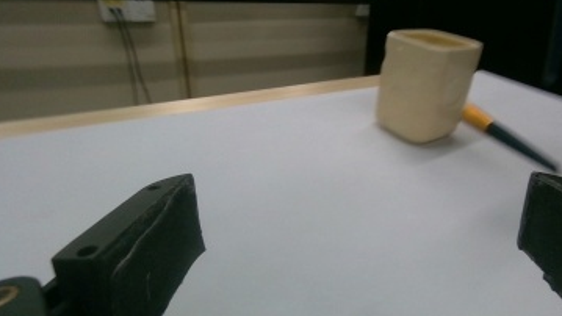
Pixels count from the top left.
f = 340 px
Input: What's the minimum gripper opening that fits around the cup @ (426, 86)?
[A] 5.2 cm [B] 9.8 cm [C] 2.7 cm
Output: [B]
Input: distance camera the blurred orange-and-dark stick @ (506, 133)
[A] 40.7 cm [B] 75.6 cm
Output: [A]
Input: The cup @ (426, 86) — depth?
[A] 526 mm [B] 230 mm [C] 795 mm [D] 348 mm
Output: [D]
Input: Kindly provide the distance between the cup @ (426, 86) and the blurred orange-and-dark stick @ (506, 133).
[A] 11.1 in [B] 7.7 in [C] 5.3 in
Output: [C]
